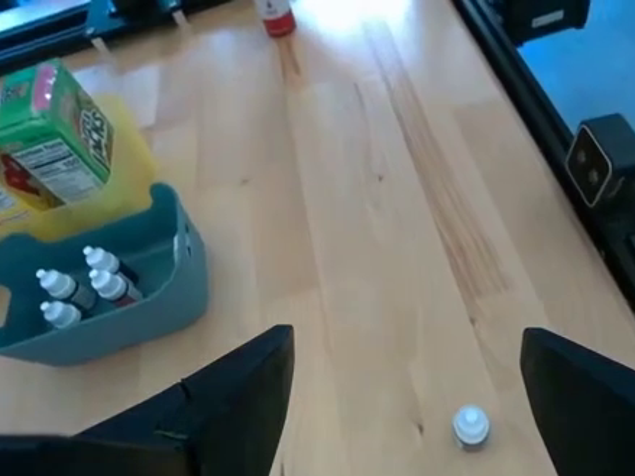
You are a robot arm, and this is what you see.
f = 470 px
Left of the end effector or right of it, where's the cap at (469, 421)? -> Right
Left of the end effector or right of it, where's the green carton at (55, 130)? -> Left
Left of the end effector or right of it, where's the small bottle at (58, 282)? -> Left
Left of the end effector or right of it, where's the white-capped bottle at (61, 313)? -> Left
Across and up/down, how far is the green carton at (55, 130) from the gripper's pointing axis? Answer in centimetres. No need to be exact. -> 22 cm left, then 3 cm up
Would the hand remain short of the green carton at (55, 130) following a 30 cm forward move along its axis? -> No
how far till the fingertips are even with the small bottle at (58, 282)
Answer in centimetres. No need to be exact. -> Approximately 22 cm
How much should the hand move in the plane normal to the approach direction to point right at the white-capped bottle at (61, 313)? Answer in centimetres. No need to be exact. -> 22 cm left, then 9 cm down
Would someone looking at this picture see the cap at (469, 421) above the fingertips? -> No
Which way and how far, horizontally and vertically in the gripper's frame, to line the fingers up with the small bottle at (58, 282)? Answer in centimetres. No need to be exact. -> 24 cm left, then 7 cm down
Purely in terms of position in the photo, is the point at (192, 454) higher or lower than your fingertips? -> Lower
